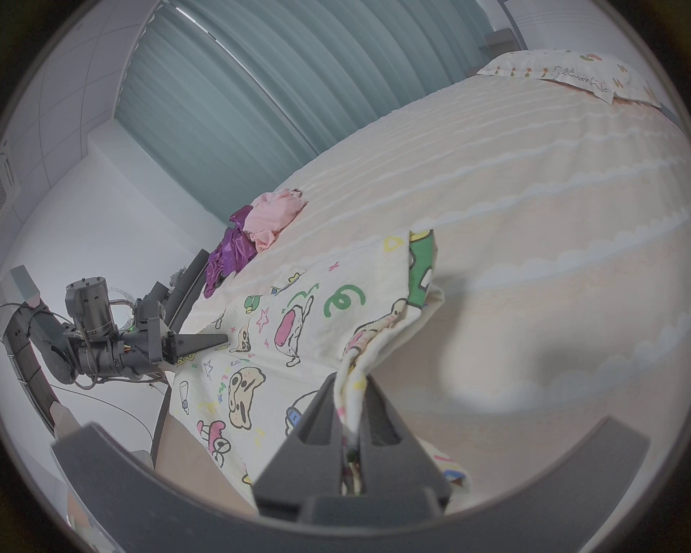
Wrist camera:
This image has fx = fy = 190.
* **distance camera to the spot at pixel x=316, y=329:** 9.8 cm.
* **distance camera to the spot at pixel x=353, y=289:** 9.2 cm.
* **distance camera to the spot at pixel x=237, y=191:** 175.3 cm.
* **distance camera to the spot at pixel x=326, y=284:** 10.3 cm.
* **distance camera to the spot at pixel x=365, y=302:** 8.9 cm.
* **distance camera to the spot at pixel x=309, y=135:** 126.2 cm.
